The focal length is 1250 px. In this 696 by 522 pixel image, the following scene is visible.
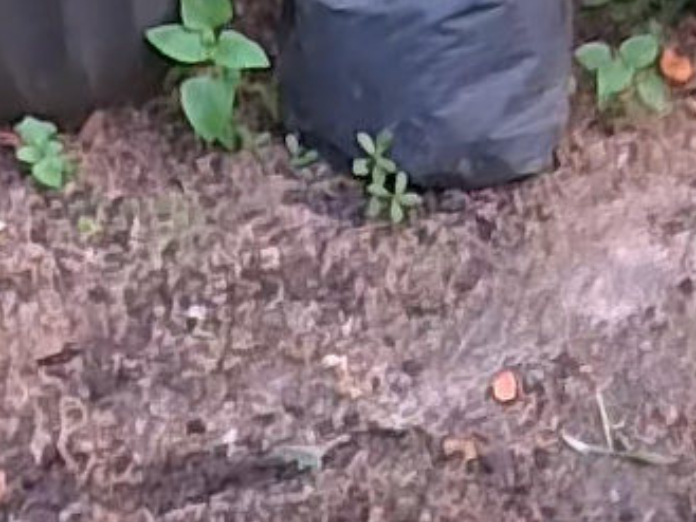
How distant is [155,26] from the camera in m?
0.921

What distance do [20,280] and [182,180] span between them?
15.0 cm

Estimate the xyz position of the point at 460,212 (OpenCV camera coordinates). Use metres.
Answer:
(0.082, -0.036, 0.920)

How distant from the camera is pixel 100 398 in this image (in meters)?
0.810

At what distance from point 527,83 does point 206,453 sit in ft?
1.149

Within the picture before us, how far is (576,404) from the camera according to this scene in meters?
0.803

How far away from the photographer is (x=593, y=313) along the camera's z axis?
0.857 meters

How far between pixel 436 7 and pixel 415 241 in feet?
0.538

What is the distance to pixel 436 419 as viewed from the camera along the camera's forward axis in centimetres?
80.1

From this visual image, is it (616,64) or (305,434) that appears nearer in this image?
(305,434)

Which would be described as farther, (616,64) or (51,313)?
(616,64)

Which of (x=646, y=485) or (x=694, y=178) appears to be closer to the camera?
(x=646, y=485)

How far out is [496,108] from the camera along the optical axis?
892 mm

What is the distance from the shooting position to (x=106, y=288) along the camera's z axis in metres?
0.872

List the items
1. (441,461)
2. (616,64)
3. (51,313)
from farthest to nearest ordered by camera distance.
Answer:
1. (616,64)
2. (51,313)
3. (441,461)

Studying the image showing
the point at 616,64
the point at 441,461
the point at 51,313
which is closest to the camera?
the point at 441,461

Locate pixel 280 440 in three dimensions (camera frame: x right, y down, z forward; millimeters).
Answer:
(-43, 114, 790)

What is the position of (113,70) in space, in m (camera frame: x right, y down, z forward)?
(-0.172, -0.139, 0.933)

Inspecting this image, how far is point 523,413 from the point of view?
0.800m

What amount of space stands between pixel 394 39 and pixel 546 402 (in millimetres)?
274

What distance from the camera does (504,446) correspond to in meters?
0.782

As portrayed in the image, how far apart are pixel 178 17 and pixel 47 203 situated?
0.166 metres

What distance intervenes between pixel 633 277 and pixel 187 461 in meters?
0.338
